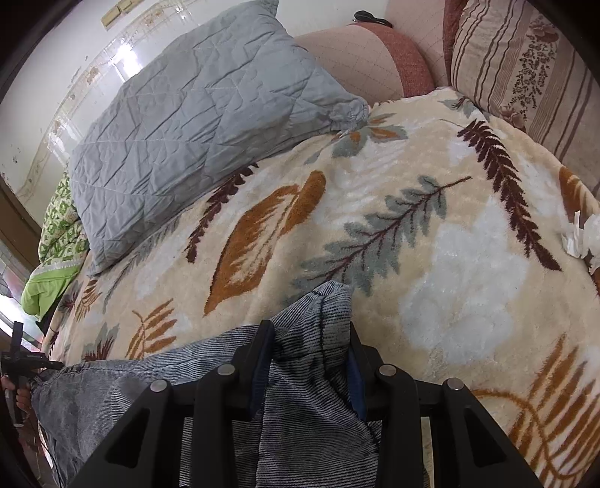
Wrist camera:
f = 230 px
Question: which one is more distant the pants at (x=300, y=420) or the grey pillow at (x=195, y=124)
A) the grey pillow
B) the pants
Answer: A

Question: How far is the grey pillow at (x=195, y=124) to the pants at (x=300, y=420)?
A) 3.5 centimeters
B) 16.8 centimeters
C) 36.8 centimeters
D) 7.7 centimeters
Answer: C

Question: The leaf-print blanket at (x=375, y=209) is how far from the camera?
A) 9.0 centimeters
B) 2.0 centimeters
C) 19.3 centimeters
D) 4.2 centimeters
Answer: C

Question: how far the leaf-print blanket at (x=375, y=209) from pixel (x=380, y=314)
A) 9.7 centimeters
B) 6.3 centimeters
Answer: A

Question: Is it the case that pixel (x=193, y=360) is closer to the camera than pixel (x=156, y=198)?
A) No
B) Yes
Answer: B

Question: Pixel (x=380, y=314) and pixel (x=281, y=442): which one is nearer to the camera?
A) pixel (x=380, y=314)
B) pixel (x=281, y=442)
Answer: B

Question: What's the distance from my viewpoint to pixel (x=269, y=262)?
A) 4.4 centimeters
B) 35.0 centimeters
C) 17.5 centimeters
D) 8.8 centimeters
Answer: C

